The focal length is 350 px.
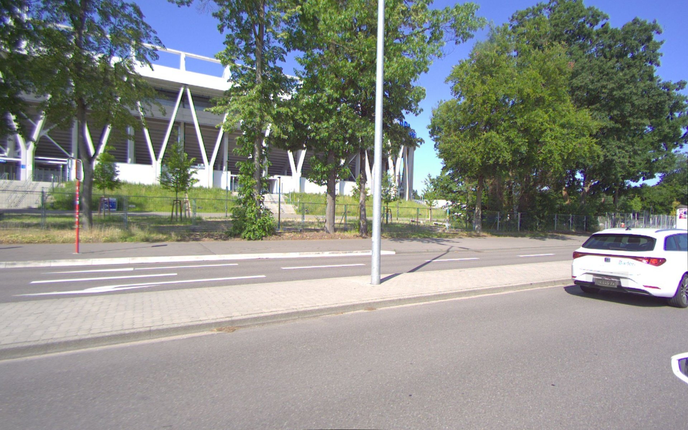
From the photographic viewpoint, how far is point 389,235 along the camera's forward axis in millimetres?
23390

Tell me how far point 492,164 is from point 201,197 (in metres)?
42.0

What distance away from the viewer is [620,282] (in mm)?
5943

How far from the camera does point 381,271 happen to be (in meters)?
10.1

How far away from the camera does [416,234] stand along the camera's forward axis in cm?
2477

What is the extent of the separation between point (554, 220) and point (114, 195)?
55989 mm

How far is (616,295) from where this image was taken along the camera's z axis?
19.9 feet

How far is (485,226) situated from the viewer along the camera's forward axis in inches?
1388

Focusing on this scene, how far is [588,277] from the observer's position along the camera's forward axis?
640 cm

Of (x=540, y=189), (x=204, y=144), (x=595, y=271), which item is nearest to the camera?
(x=595, y=271)

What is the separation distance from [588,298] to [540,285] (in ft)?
5.14

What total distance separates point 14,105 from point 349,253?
1556cm

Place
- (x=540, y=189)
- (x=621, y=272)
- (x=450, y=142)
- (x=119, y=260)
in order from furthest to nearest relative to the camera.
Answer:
(x=540, y=189), (x=450, y=142), (x=119, y=260), (x=621, y=272)

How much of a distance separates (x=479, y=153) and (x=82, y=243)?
23.4m

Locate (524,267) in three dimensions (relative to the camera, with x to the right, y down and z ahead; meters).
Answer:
(5.43, 1.46, 10.75)

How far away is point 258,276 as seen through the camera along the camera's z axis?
8803 mm

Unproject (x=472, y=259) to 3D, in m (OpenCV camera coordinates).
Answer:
(4.92, 1.57, 13.82)

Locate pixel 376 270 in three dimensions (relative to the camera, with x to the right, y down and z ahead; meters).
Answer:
(0.64, 1.10, 7.59)

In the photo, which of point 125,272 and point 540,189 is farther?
point 540,189

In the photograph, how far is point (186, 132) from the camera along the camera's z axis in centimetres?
6972

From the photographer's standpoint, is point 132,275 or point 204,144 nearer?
point 132,275

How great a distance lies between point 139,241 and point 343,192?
5542 cm

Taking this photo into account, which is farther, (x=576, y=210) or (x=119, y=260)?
(x=576, y=210)
